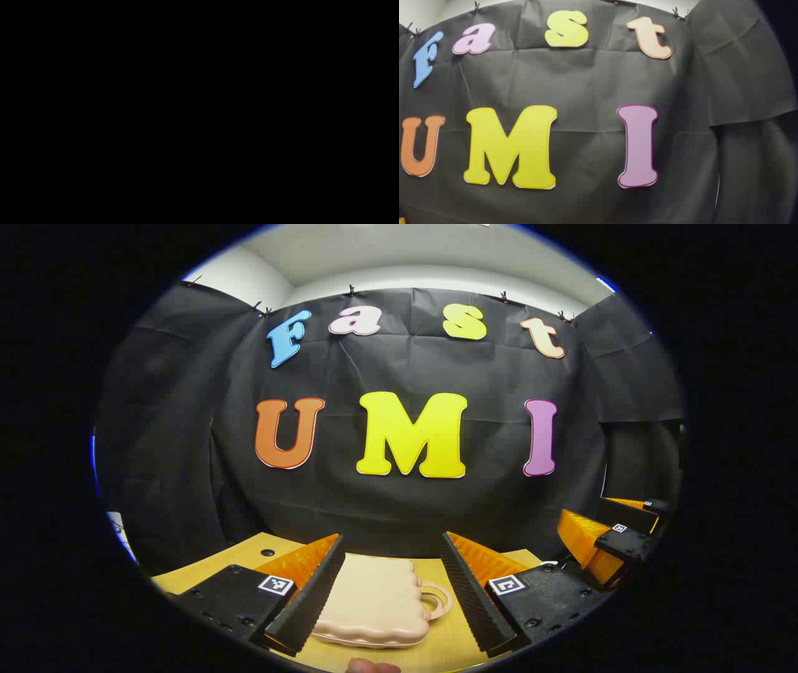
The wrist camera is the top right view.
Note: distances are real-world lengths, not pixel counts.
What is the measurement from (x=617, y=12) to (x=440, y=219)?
137.8 centimetres

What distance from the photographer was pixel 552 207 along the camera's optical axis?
64.0cm

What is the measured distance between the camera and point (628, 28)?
933mm

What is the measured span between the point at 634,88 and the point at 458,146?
0.74 m

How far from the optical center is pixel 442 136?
0.69 metres

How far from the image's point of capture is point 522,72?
77.9cm

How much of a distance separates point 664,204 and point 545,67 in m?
0.75

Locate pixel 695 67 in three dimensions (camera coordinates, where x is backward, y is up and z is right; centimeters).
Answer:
(-97.3, 28.1, 49.6)

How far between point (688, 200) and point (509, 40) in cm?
106.1

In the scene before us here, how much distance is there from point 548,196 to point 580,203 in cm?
11.5

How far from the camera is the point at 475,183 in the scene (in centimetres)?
63.4

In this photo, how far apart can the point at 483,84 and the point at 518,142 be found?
0.31 meters

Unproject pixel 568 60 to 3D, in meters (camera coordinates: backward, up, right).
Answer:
(-0.821, 0.240, -0.108)

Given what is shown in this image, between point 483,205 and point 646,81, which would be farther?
point 646,81

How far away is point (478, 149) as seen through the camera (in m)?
0.67

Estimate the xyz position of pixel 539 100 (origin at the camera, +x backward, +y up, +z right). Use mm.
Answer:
(-749, 51, -212)

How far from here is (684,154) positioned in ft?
2.57

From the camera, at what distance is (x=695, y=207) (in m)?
0.72

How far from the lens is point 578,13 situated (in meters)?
0.92
